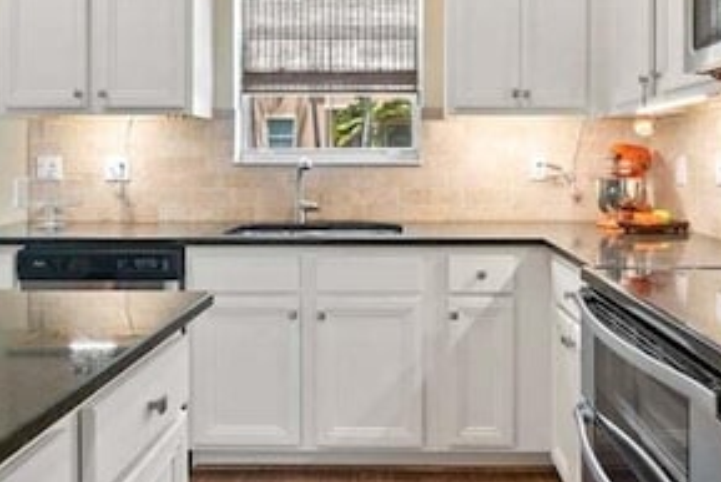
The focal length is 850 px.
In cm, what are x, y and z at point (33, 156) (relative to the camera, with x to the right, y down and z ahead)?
(-143, -38, 380)

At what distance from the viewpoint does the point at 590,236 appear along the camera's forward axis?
3057 millimetres

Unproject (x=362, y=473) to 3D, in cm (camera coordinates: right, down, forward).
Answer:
(1, 85, 325)

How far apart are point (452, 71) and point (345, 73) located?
0.55 m

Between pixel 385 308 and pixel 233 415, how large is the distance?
0.68 m

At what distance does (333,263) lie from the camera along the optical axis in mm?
3130

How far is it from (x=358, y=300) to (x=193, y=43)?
1.21 meters

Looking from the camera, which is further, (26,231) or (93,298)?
(26,231)

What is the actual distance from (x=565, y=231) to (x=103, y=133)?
201 centimetres

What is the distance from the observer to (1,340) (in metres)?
1.37

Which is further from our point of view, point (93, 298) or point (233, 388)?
point (233, 388)

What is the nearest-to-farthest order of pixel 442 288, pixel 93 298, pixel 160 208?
pixel 93 298, pixel 442 288, pixel 160 208

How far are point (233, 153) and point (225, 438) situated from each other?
121cm

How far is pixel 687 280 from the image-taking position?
6.24ft

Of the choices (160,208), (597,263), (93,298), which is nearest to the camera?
(93,298)

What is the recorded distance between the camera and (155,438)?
61.8 inches

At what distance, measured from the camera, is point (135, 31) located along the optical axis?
334 cm

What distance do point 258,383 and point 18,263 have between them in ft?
3.20

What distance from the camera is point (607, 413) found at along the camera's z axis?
1923 millimetres

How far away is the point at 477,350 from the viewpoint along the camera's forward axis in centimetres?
316

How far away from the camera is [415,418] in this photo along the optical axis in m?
3.19

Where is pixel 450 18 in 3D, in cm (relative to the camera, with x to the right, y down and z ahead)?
(36, -88, 330)
